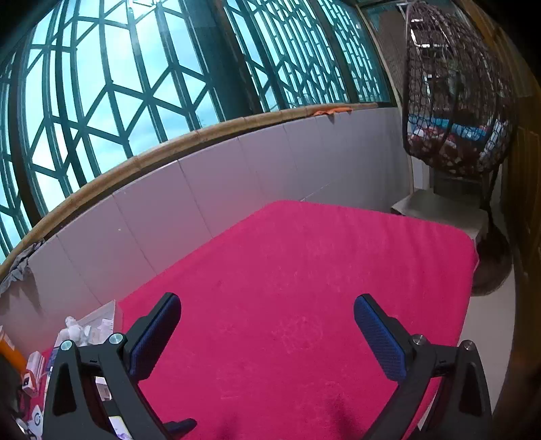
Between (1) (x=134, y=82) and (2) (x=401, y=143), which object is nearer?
(1) (x=134, y=82)

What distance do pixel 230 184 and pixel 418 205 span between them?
1.195 m

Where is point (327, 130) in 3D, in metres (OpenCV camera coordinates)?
(0.268, -0.461, 0.817)

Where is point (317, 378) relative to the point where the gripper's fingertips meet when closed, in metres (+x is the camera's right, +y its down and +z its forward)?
(0.055, 0.126, 0.059)

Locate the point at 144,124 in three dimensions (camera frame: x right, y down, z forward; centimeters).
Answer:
(-45.0, -40.1, 59.1)

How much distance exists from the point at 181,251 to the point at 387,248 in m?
0.504

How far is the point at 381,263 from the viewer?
1.003 feet

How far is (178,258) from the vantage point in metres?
0.541

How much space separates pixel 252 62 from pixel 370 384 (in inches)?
45.94

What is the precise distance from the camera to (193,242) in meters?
0.563

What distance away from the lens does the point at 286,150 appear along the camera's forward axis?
701mm

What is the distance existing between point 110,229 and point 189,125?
514 mm

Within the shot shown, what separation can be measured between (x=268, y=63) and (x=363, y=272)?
1.057 metres

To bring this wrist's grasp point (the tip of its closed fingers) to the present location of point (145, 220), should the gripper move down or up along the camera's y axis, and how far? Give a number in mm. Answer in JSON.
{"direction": "up", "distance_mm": 71}

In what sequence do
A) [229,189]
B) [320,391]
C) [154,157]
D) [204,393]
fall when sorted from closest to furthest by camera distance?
[320,391] → [204,393] → [154,157] → [229,189]

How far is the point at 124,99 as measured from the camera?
509 mm

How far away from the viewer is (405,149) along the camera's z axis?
2.685ft

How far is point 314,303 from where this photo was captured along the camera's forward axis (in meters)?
0.290

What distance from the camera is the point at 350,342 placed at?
213 millimetres

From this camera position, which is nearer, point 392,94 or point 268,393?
point 268,393

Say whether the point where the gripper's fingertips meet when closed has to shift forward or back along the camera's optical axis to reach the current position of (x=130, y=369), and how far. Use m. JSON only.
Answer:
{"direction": "back", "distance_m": 0.077}

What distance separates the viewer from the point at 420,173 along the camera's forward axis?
147.9 cm

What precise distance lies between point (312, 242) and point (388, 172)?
1270 millimetres

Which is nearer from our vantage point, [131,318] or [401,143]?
[131,318]

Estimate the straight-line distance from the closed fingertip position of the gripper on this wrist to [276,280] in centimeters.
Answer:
23.6

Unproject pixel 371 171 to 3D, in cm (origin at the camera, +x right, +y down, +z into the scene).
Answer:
(63.1, -37.8, 111.1)

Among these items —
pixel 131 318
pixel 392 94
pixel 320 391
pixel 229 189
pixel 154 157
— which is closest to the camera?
pixel 320 391
